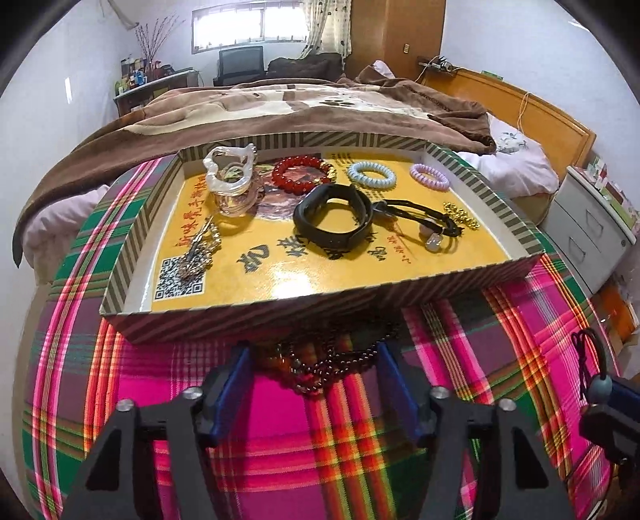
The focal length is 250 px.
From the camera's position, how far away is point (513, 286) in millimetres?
164

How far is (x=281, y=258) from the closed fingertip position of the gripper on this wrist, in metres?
0.06

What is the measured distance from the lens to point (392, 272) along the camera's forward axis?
16.2 centimetres

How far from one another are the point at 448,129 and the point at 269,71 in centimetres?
185.2

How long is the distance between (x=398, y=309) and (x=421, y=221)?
0.08 m

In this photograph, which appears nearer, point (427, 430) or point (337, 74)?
point (427, 430)

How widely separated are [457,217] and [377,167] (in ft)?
0.35

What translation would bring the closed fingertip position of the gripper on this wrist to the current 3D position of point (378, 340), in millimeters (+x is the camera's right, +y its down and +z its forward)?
(35, -1, 2)

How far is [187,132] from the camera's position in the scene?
1.592 feet

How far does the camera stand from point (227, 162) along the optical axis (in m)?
0.21

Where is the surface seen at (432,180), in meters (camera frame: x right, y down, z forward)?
(0.144, -0.124, 0.266)

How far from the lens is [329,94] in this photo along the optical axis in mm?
945

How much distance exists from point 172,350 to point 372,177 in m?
0.24

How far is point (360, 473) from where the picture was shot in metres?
0.09

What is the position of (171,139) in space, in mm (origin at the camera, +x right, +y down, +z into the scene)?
(-359, -347, 454)

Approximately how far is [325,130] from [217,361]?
53.1 centimetres

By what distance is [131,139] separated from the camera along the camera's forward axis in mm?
422

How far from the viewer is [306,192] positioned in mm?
216

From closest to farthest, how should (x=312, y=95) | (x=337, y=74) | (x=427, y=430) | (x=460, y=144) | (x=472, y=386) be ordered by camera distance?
1. (x=427, y=430)
2. (x=472, y=386)
3. (x=460, y=144)
4. (x=312, y=95)
5. (x=337, y=74)

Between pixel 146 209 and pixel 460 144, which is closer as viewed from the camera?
pixel 146 209

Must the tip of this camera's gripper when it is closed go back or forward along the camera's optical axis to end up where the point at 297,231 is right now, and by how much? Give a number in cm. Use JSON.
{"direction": "forward", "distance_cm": 5.1}

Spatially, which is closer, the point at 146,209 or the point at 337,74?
the point at 146,209

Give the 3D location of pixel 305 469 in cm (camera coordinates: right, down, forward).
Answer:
(-0.5, 8.6, 8.8)

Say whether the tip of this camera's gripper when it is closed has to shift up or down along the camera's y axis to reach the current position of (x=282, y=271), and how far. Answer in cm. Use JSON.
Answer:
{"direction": "up", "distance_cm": 4.0}

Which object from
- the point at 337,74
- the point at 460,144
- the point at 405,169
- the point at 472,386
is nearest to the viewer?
the point at 472,386

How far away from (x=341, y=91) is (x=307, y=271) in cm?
140.3

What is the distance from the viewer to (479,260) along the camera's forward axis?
179 millimetres
